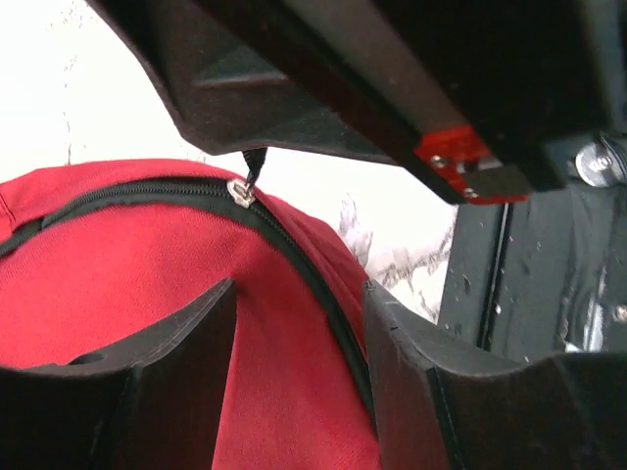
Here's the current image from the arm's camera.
**Question:** Using depth, how far is the surface at <235, 94> from the surface at <459, 215>?
**Answer:** 22.2 cm

**Question:** Does the surface at <459, 215> lie farther from the camera than the surface at <155, 239>? Write 1 for yes and 0 for no.
**Answer:** 1

**Question:** Give me the range from the camera to the surface at <352, 370>.
**Answer:** 17.3 cm

**Question:** Give the 3D distance separating the surface at <55, 163> and the surface at <155, 239>.
**Answer:** 22.0 cm

**Question:** Tell me how far it is between the surface at <59, 221> and the surface at <352, 370>.
**Answer:** 15.3 cm

**Question:** At what distance from the camera does the surface at <59, 221> appear?
**Answer:** 17.9 cm

**Question:** Could you estimate how far the surface at <55, 163> is from the camera?
**Answer:** 30.9 cm

